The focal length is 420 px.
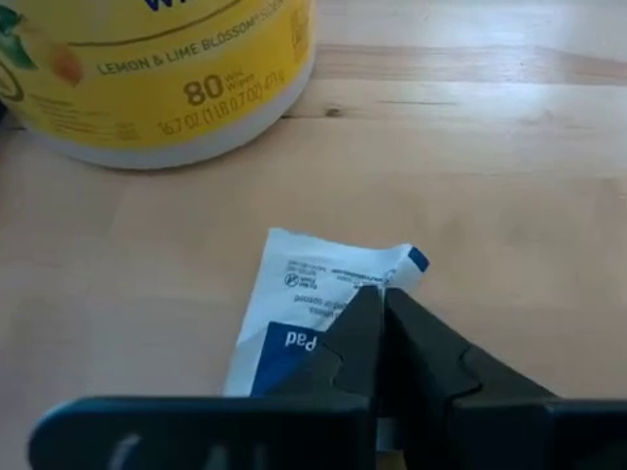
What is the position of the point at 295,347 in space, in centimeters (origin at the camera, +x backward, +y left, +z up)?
(-9.5, 0.4, -2.5)

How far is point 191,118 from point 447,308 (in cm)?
7.7

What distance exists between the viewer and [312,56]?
12.7 centimetres

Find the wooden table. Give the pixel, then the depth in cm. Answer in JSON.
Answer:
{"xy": [554, 171], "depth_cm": 10.9}

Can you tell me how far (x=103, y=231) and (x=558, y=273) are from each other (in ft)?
0.372

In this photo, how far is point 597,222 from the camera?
0.101 metres

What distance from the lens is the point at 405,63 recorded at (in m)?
0.131

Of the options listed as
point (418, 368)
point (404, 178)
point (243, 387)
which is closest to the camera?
point (418, 368)

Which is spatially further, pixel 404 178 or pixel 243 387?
pixel 404 178

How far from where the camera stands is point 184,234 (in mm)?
110

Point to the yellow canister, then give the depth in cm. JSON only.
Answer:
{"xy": [150, 71], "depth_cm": 9.5}

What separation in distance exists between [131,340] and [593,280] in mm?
108

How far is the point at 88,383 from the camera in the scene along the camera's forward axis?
0.095 m

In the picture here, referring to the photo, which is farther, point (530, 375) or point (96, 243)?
point (96, 243)

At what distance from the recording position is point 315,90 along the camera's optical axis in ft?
0.422

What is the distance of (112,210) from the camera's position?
0.378 ft

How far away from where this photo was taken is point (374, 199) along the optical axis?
0.110m

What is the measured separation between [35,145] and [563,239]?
14.6 cm

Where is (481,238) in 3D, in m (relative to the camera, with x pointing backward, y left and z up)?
(-0.102, -0.042, -0.001)
